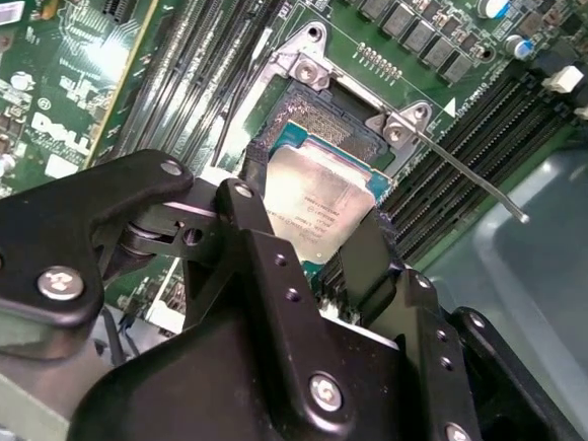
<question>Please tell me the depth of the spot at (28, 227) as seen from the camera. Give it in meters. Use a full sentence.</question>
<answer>From where the picture was taken, the spot at (28, 227) is about 0.065m away.</answer>
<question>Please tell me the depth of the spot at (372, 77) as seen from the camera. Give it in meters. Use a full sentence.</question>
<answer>From where the picture was taken, the spot at (372, 77) is about 0.166m away.</answer>
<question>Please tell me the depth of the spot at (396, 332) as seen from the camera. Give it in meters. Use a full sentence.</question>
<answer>From where the picture was taken, the spot at (396, 332) is about 0.101m away.</answer>
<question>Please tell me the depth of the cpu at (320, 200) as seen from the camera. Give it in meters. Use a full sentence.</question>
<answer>From where the picture was taken, the cpu at (320, 200) is about 0.148m away.</answer>
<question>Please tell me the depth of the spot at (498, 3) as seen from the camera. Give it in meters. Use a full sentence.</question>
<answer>From where the picture was taken, the spot at (498, 3) is about 0.144m away.</answer>
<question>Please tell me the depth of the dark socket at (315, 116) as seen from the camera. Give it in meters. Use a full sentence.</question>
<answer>From where the picture was taken, the dark socket at (315, 116) is about 0.173m away.</answer>
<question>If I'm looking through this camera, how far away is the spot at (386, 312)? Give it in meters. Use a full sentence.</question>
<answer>The estimated depth of the spot at (386, 312) from the camera is 0.116m.</answer>
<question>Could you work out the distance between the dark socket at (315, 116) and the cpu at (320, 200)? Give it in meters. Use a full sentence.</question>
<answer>The actual distance between the dark socket at (315, 116) and the cpu at (320, 200) is close to 0.045m.</answer>
